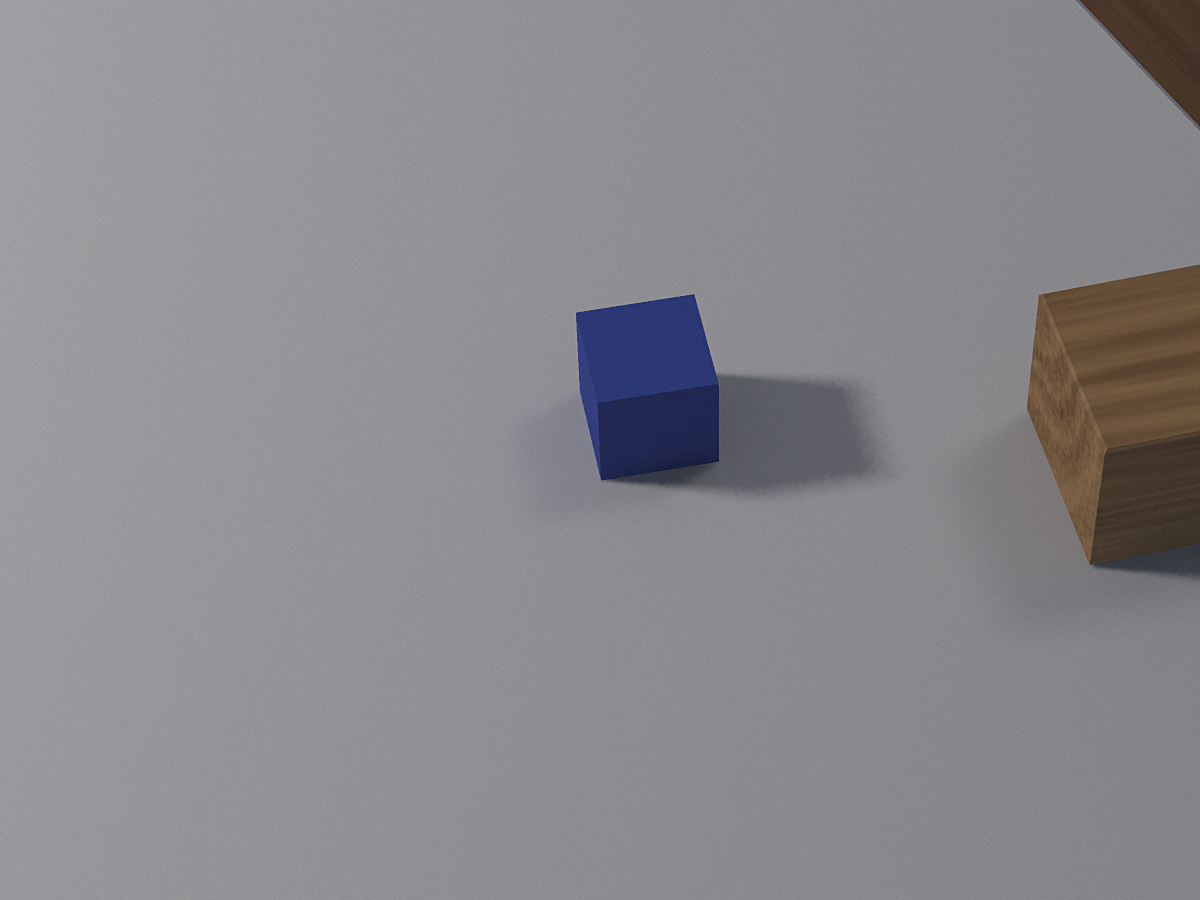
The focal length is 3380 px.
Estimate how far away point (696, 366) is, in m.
0.560
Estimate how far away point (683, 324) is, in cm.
56.6
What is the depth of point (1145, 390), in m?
0.541
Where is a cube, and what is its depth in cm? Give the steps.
Position in the image: (648, 387)
Edges: (635, 303), (662, 470)
Apparent size = √((662 - 635)² + (470 - 303)²) = 169 px
True size ≈ 2.9 cm
Distance = focal length × true size / apparent size = 3380 × 2.9 / 169 = 58.0 cm
